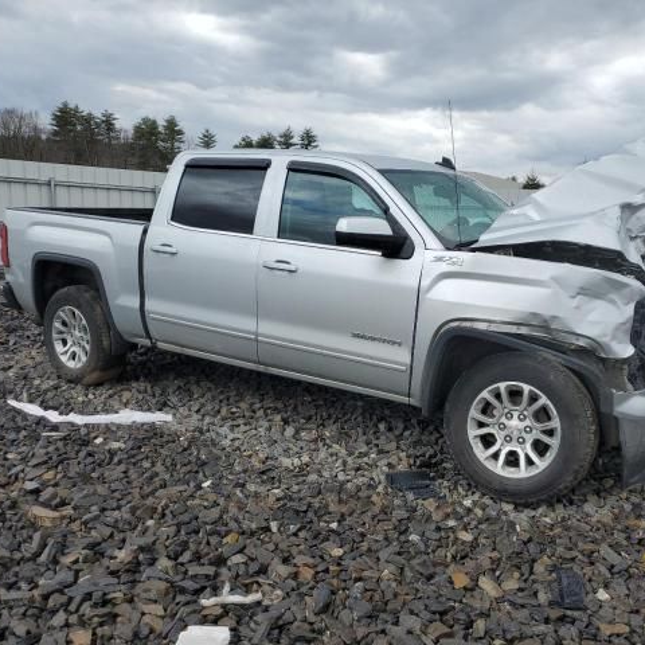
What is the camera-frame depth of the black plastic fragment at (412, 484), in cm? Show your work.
Opposite edges: (386, 482), (435, 482)
Real span parallel to the image plane ≈ 28.9 cm
Span in pixels = 435 - 386 = 49 px
Focal length ≈ 690 px
Distance = focal length × real span / span in pixels = 690 × 28.9 / 49 = 407.0 cm
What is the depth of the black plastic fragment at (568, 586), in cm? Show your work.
Opposite edges: (570, 567), (570, 609)
Real span parallel to the image plane ≈ 18.6 cm
Span in pixels = 609 - 567 = 42 px
Distance = focal length × real span / span in pixels = 690 × 18.6 / 42 = 305.6 cm
